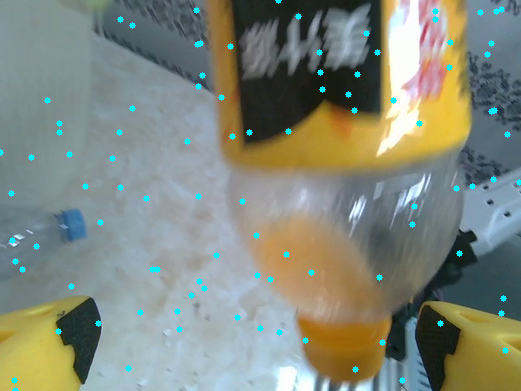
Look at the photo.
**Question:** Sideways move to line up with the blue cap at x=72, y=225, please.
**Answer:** 179 mm left

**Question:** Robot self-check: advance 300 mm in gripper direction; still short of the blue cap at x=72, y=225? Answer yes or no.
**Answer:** No

